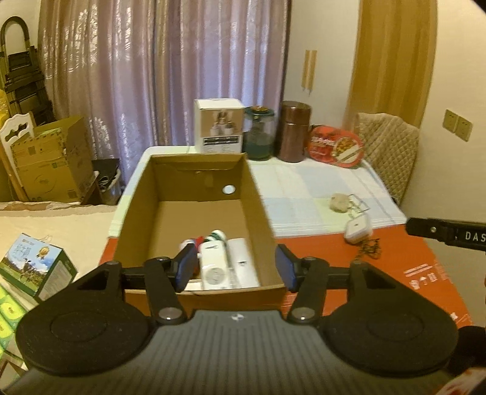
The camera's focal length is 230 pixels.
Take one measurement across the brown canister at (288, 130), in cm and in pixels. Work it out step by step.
Real size: about 10.4 cm
Endpoints: (277, 129), (308, 134)
Size in the image = sqrt((308 - 277)^2 + (134 - 129)^2) = 31 px
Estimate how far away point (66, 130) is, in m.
0.806
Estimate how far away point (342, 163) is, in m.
0.742
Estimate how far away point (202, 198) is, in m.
0.548
